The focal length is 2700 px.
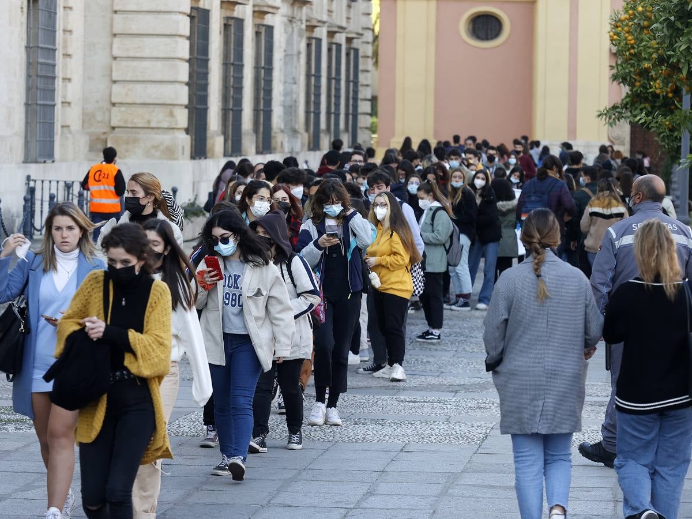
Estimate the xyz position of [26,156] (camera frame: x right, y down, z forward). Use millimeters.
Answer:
(-5133, -1655, 43444)

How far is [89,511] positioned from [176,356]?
4.79ft

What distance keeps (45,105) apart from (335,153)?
1270 cm

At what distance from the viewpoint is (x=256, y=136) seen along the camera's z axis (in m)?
63.8

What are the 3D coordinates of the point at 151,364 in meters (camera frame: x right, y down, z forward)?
(-0.82, 0.44, 11.39)

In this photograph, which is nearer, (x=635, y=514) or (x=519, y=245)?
(x=635, y=514)

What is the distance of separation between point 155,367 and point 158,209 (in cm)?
524

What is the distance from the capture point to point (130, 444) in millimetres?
11345

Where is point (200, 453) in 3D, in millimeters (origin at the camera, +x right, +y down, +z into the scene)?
(-912, 1216, 16923)

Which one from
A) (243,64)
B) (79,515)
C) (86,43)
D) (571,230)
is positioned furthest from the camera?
(243,64)

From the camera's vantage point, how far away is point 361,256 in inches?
772

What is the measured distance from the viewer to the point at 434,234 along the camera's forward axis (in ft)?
86.6

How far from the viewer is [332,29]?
78.2 meters

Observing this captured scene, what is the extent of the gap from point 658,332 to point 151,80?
3733 centimetres

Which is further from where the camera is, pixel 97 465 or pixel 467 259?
pixel 467 259

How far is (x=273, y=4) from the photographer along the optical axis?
207ft

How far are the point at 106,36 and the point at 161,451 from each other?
38.2 metres

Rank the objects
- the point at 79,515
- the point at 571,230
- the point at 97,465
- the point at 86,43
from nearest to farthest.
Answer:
the point at 97,465
the point at 79,515
the point at 571,230
the point at 86,43

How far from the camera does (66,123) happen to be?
1865 inches

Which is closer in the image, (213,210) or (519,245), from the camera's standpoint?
(213,210)

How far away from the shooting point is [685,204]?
115 feet

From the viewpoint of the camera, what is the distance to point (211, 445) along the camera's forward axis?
1725 centimetres

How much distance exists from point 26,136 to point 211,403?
26.6 m
